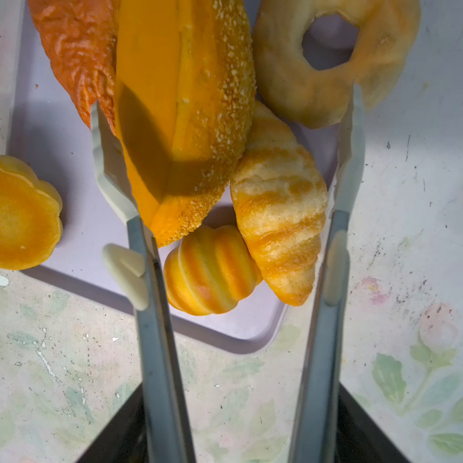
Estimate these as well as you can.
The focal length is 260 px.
The gripper lines up with the doughnut at column 283, row 88 by moving to the right.
To line up with the croissant at column 279, row 216, the gripper should sidestep right.
Vertical direction in the photo, the croissant at column 279, row 216 to the doughnut at column 283, row 88: up.
